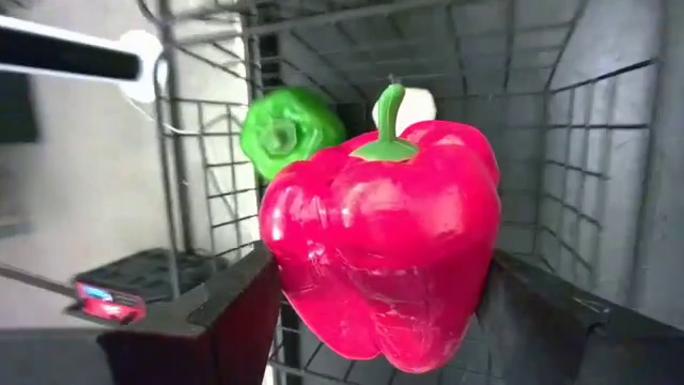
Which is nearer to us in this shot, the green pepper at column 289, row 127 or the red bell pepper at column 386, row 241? The red bell pepper.
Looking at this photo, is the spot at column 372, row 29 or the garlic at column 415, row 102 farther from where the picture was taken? The spot at column 372, row 29.
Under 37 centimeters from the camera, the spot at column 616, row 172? Yes.
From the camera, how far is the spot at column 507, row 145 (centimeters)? Approximately 26.4 centimeters.
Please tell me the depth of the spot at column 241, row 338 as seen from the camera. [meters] Approximately 0.072 meters.
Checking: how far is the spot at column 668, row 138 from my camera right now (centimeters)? Approximately 22.3 centimeters.
